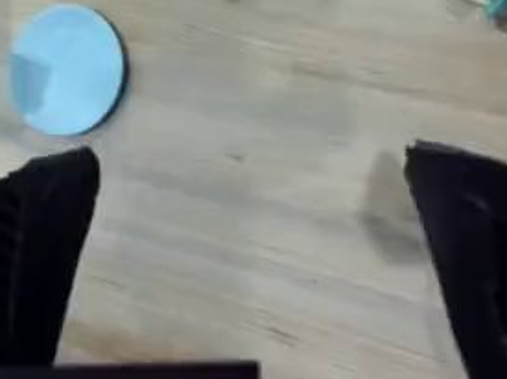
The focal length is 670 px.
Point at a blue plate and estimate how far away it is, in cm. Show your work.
Position in the image: (69, 70)
Edge pixels: (68, 4), (68, 137)
Size in pixels = 137 − 4 = 133 px
Physical size ≈ 11.6 cm
Distance = focal length × physical size ÷ size in pixels = 670 × 11.6 ÷ 133 = 58.4 cm
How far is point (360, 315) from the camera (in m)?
0.50
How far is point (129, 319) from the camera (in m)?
0.56
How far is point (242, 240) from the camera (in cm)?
53.3
